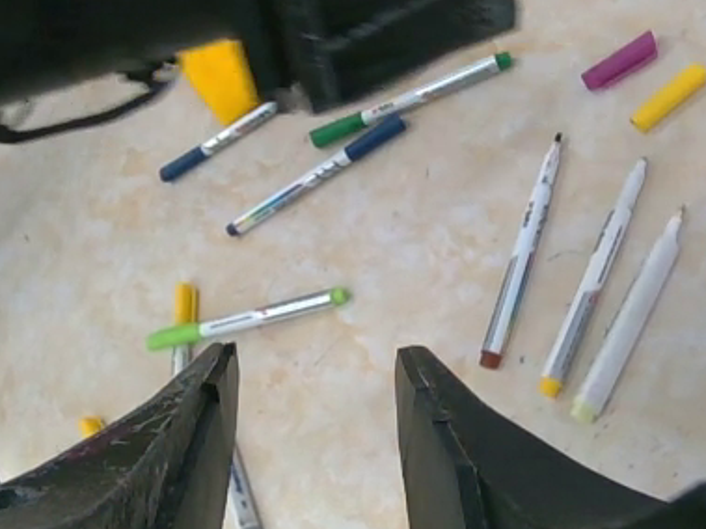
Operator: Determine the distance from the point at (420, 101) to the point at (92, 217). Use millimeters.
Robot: Approximately 303 mm.
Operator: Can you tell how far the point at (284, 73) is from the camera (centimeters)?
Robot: It's roughly 24.3 cm from the lens.
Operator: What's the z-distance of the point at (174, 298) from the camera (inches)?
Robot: Depth: 20.2 in.
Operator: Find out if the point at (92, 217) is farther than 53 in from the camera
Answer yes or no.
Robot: no
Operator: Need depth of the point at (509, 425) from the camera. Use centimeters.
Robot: I'd estimate 10.0 cm.
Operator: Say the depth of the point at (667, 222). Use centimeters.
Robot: Approximately 35.5 cm.
